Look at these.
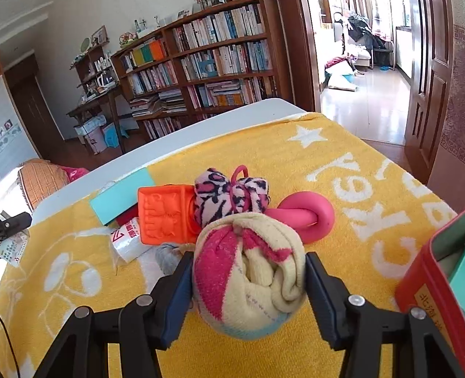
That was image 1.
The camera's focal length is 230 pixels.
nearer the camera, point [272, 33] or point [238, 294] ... point [238, 294]
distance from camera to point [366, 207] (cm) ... 19.5
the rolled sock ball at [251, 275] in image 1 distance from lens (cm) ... 9.7
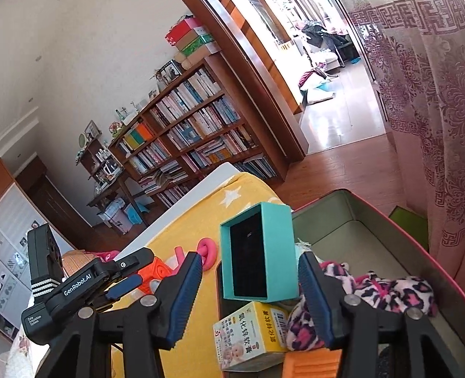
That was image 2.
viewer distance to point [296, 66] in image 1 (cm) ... 132.7
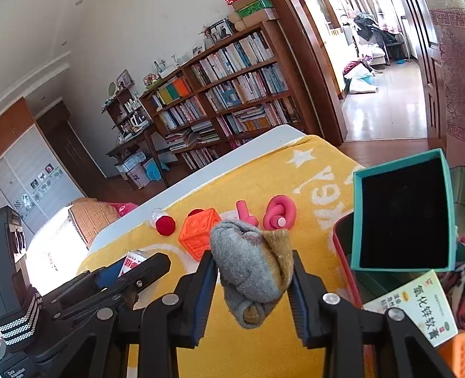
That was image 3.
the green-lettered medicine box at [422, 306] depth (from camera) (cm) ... 7.4
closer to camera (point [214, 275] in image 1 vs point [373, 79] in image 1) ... point [214, 275] in image 1
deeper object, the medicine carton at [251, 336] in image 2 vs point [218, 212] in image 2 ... point [218, 212] in image 2
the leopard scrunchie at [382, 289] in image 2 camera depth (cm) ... 13.4
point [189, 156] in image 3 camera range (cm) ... 248.5
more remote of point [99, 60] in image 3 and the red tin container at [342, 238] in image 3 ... point [99, 60] in image 3
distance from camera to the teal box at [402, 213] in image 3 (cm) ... 13.1
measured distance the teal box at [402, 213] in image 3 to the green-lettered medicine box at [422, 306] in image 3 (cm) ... 7.7
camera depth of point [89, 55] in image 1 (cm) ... 191.7
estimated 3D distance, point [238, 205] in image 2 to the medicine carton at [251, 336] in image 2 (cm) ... 33.3
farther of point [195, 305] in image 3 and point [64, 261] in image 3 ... point [64, 261] in image 3
